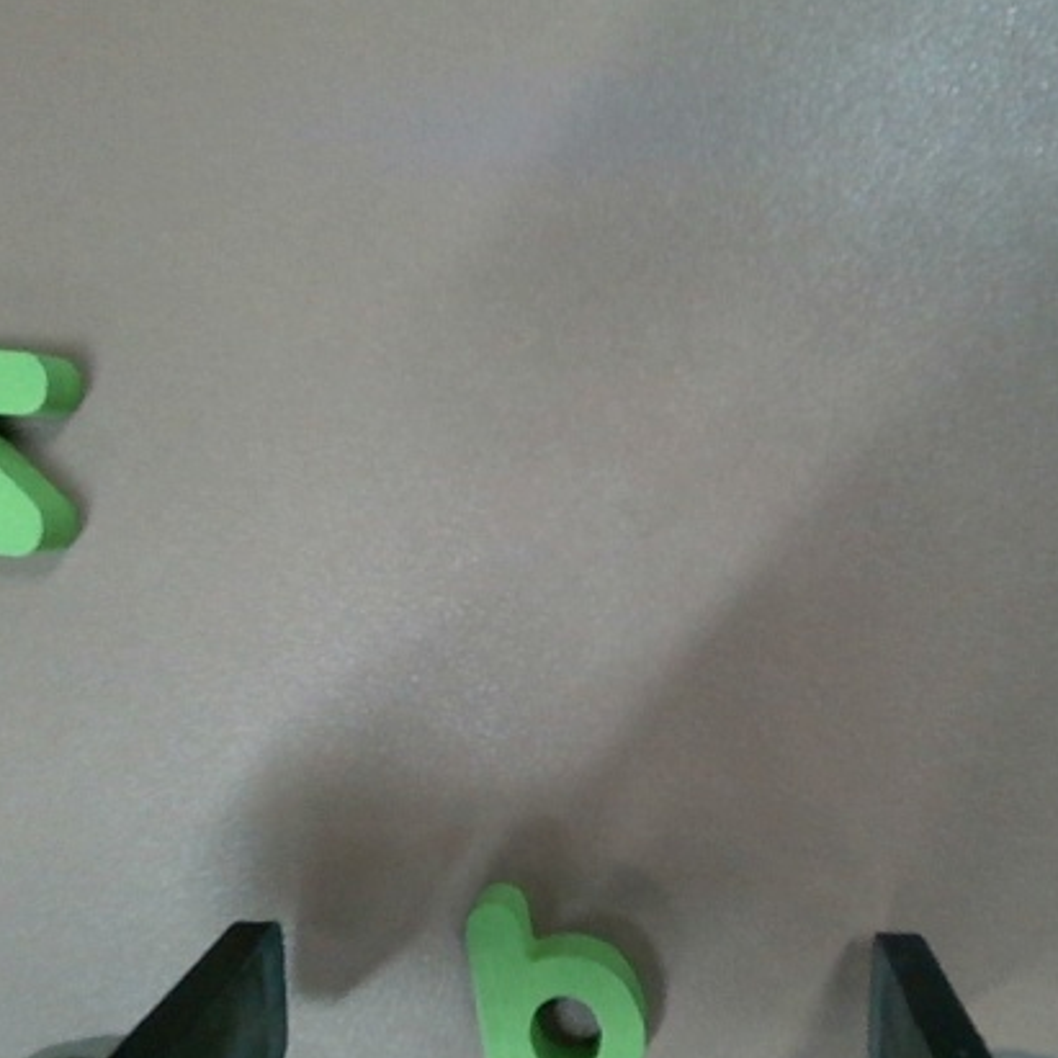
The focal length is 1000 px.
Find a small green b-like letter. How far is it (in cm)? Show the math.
Location: (521, 971)
Endpoints: (478, 1004), (636, 983)
Size in pixels = sqrt((636 - 478)^2 + (1004 - 983)^2) = 159 px
Physical size: about 2.3 cm
Distance from the camera = focal length * physical size / size in pixels = 1000 * 2.3 / 159 = 14.5 cm
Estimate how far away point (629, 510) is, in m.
0.147
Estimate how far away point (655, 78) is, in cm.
14.2
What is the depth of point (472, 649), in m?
0.150
